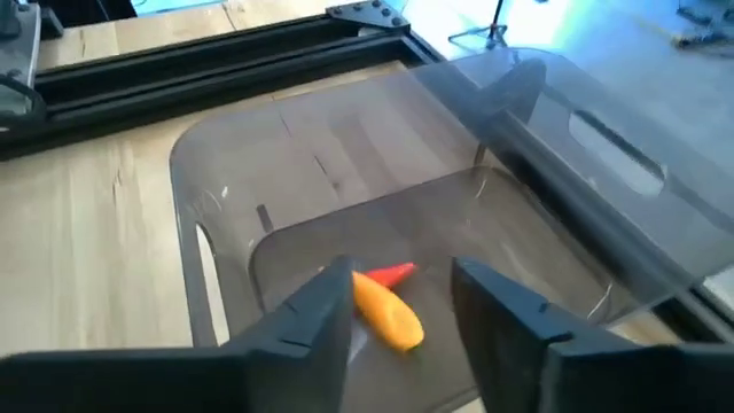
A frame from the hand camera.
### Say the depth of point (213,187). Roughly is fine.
Roughly 24 centimeters.

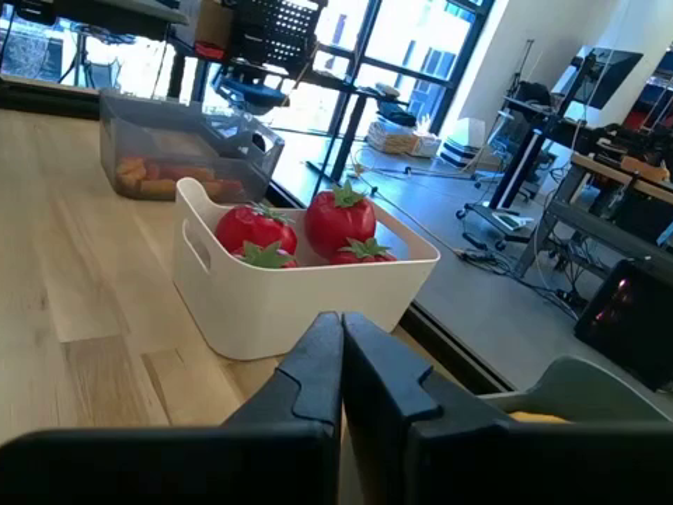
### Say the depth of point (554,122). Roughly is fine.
Roughly 324 centimeters.

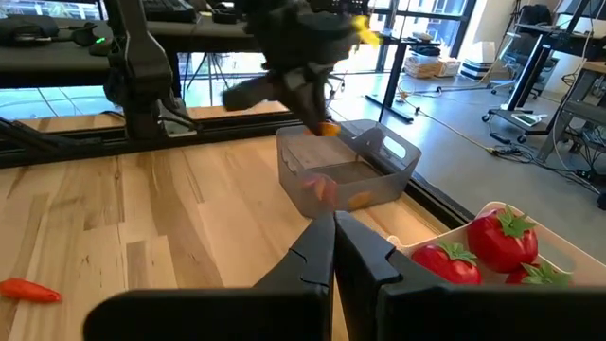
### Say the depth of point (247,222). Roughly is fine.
Roughly 41 centimeters.

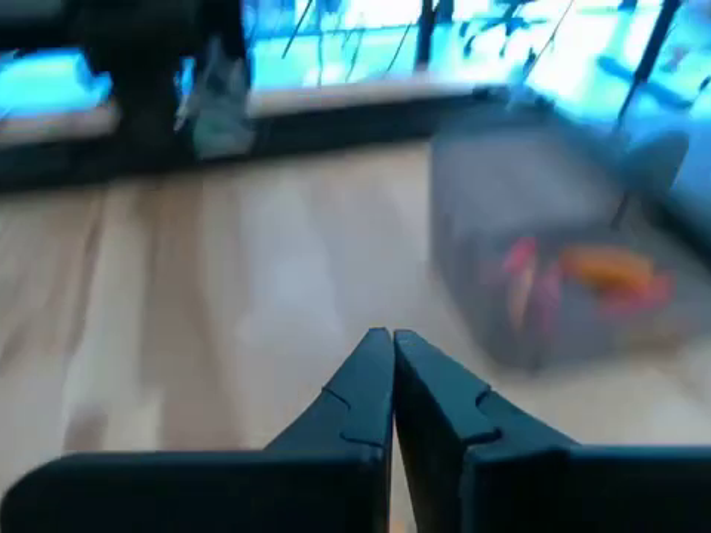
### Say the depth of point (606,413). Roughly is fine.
Roughly 24 centimeters.

